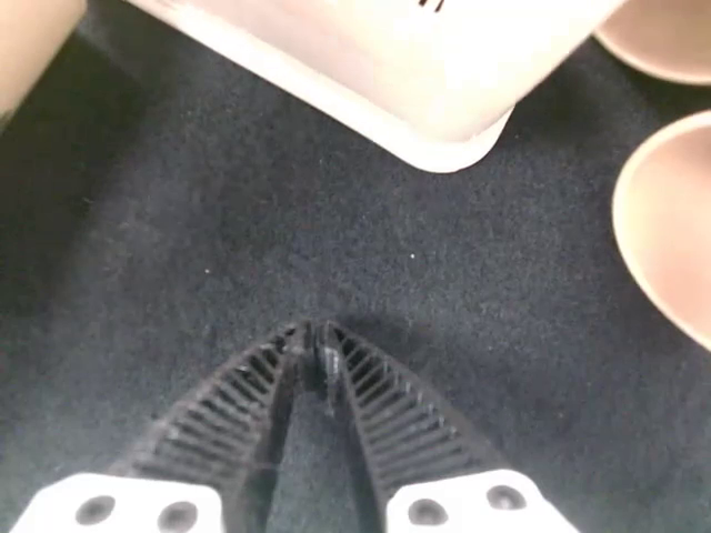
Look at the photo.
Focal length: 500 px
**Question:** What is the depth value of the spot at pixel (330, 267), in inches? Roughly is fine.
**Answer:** roughly 6 inches

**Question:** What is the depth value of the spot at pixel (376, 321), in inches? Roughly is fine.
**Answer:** roughly 6 inches

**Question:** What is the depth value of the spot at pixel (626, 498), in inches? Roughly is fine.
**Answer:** roughly 5 inches

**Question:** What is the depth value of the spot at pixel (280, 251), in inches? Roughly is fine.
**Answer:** roughly 6 inches

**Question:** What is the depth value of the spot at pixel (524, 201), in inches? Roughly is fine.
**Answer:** roughly 6 inches

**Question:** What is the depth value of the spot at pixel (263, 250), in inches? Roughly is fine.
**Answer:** roughly 6 inches

